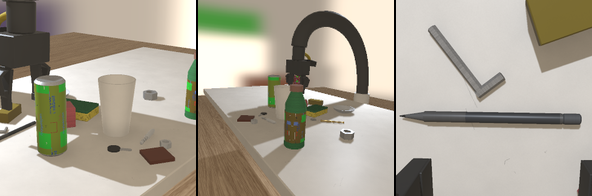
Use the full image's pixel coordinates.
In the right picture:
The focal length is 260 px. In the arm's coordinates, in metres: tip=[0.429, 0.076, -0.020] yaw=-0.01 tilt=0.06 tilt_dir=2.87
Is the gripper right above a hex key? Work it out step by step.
Hex key: pixel (463, 67)
Going straight down, the gripper lands at: (511, 135)
Offset right in the picture ≈ -0.032 m
Offset up in the picture ≈ 0.049 m
Picture right, in the arm's axes = (cos(yaw), sin(yaw)) = (cos(-0.01), sin(-0.01)) = (1.000, -0.010)
Picture up, in the arm's axes = (-sin(yaw), cos(yaw)) = (0.010, 1.000)
Move = offset right * picture right + offset up * picture up = -0.032 * (1.000, -0.010) + 0.049 * (0.010, 1.000) = (-0.032, 0.049) m
Target = tip + move = (0.429, 0.076) + (-0.032, 0.049) = (0.397, 0.125) m
Length of the move = sqrt((-0.032)^2 + 0.049^2) = 0.059 m
Lined up (within 0.02 m)? 0.059 >= 0.02, so no
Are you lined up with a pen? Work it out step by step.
Pen: pixel (497, 117)
Going straight down, the gripper lands at: (511, 135)
Offset right in the picture ≈ -0.010 m
Offset up in the picture ≈ 0.015 m
Picture right, in the arm's axes = (cos(yaw), sin(yaw)) = (cos(-0.01), sin(-0.01)) = (1.000, -0.010)
Picture up, in the arm's axes = (-sin(yaw), cos(yaw)) = (0.010, 1.000)
Move = offset right * picture right + offset up * picture up = -0.010 * (1.000, -0.010) + 0.015 * (0.010, 1.000) = (-0.010, 0.015) m
Target = tip + move = (0.429, 0.076) + (-0.010, 0.015) = (0.419, 0.091) m
Length of the move = sqrt((-0.010)^2 + 0.015^2) = 0.018 m
Lined up (within 0.02 m)? 0.018 < 0.02, so yes
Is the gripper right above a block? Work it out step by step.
Block: pixel (576, 16)
Going straight down, the gripper lands at: (511, 135)
Offset right in the picture ≈ 0.035 m
Offset up in the picture ≈ 0.079 m
Picture right, in the arm's axes = (cos(yaw), sin(yaw)) = (cos(-0.01), sin(-0.01)) = (1.000, -0.010)
Picture up, in the arm's axes = (-sin(yaw), cos(yaw)) = (0.010, 1.000)
Move = offset right * picture right + offset up * picture up = 0.035 * (1.000, -0.010) + 0.079 * (0.010, 1.000) = (0.036, 0.079) m
Target = tip + move = (0.429, 0.076) + (0.036, 0.079) = (0.465, 0.155) m
Length of the move = sqrt(0.036^2 + 0.079^2) = 0.087 m
Lined up (within 0.02 m)? 0.087 >= 0.02, so no
